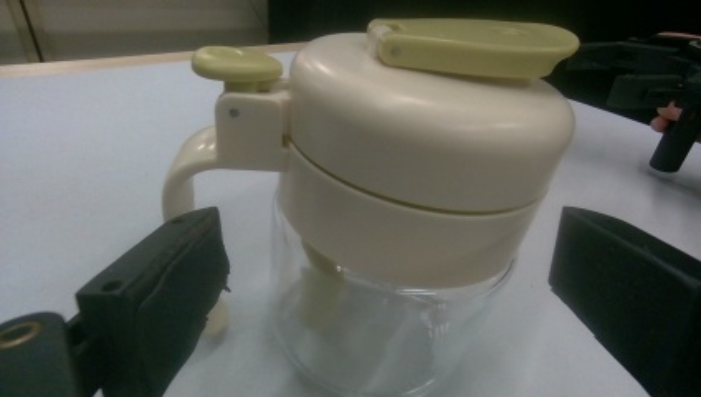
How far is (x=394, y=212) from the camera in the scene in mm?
80

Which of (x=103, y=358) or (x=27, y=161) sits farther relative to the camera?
(x=27, y=161)

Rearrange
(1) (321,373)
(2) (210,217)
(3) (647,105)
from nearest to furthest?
(2) (210,217) → (1) (321,373) → (3) (647,105)

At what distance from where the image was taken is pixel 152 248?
7.0cm

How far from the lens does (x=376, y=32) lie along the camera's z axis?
0.087 m

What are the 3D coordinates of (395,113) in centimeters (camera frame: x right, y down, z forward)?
(1.0, -1.7, 7.2)

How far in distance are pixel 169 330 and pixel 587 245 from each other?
84 mm

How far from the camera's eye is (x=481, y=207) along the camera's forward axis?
7.9cm

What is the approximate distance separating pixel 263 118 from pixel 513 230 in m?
0.068

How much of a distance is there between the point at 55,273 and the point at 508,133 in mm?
191

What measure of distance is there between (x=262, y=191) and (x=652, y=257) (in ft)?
0.675

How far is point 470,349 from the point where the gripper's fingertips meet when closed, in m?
0.093

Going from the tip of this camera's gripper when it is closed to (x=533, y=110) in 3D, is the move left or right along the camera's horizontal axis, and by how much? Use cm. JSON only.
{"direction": "right", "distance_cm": 3.0}

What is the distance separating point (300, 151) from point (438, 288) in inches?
1.95

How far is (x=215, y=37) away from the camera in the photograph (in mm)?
1483

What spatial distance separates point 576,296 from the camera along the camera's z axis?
0.246 feet

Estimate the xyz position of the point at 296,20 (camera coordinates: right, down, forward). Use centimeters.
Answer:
(-21.2, -72.1, 145.0)

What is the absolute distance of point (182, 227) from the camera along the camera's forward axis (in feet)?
0.256

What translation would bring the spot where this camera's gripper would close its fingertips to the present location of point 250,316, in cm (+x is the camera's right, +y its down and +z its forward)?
(-5.4, 4.6, 4.6)

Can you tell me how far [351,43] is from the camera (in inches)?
3.84

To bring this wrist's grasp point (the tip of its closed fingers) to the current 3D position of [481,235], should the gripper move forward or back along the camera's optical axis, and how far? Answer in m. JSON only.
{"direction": "back", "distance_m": 0.028}

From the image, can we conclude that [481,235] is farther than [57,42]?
No

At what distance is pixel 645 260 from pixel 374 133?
0.053m

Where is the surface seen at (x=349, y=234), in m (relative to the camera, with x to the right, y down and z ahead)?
(0.000, 0.009, 0.087)

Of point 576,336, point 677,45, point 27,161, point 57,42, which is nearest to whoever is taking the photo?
point 576,336

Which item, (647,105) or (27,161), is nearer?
(27,161)

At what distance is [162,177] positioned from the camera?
0.228 m
